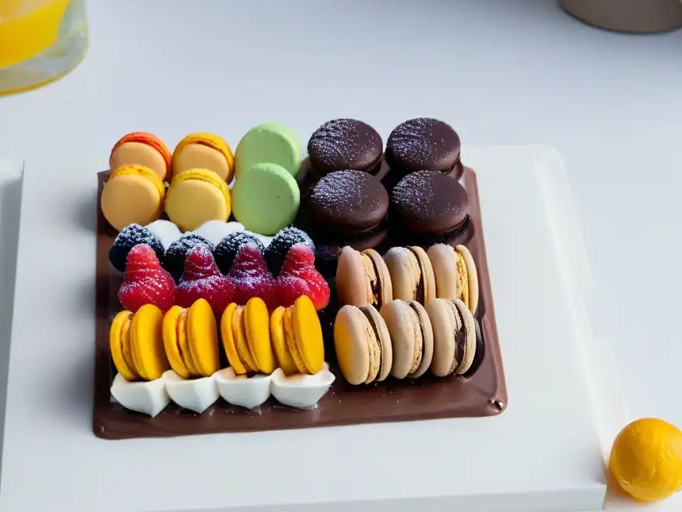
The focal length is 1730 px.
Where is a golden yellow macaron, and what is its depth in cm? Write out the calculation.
Location: (304, 336)
Edges: (299, 298), (311, 374)
Size in the image = √((311 - 299)² + (374 - 298)²) = 77 px
Physical size ≈ 4.0 cm
Depth = focal length · physical size / size in the image = 1730 · 4.0 / 77 = 89.9 cm
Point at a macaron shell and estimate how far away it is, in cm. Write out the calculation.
Location: (203, 338)
Edges: (198, 300), (208, 375)
Size in the image = √((208 - 198)² + (375 - 300)²) = 76 px
Physical size ≈ 3.9 cm
Depth = focal length · physical size / size in the image = 1730 · 3.9 / 76 = 88.8 cm
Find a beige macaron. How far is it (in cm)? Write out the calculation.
Location: (408, 338)
Edges: (403, 301), (415, 378)
Size in the image = √((415 - 403)² + (378 - 301)²) = 78 px
Physical size ≈ 4.1 cm
Depth = focal length · physical size / size in the image = 1730 · 4.1 / 78 = 90.9 cm
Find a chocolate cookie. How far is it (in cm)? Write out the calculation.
Location: (347, 202)
Edges: (304, 205), (388, 201)
Size in the image = √((388 - 304)² + (205 - 201)²) = 84 px
Physical size ≈ 4.7 cm
Depth = focal length · physical size / size in the image = 1730 · 4.7 / 84 = 96.8 cm
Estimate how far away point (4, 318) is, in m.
0.983
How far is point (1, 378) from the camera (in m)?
0.948
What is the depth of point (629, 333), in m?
0.999
